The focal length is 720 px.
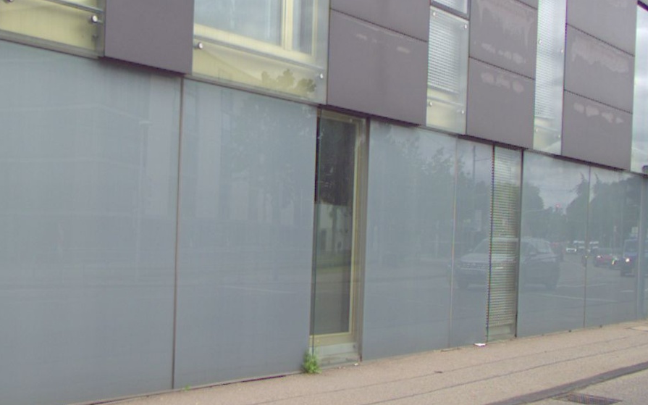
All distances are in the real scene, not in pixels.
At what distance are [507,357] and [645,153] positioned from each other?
7.91m

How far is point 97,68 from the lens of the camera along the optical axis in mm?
6241

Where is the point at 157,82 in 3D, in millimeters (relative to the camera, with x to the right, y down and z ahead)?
(-1593, -1113, 6767)

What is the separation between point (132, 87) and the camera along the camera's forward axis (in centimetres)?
654

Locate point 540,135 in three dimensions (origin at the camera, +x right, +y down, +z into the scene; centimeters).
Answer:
(349, -106, 1293)

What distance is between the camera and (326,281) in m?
8.76

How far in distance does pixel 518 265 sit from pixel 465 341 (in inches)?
81.9

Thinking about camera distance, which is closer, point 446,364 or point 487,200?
point 446,364

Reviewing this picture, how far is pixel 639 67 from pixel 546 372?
26.9ft

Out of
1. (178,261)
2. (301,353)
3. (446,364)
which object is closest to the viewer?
(178,261)

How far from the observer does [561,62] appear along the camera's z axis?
516 inches

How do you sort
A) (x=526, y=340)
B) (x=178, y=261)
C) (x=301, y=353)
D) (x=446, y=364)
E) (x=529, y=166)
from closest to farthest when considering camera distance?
(x=178, y=261) → (x=301, y=353) → (x=446, y=364) → (x=526, y=340) → (x=529, y=166)

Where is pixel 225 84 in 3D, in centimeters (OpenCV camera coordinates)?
(-103, -117, 742)

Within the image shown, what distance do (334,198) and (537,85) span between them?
391 cm

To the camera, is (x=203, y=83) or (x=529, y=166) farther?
(x=529, y=166)

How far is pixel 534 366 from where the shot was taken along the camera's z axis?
9.22 metres

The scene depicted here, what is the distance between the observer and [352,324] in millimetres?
9252

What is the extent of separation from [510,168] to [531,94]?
1127 mm

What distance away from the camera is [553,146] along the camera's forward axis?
12845 millimetres

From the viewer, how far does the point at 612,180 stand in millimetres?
14819

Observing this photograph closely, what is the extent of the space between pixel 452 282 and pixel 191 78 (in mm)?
5260

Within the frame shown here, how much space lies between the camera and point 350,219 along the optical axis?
917 cm
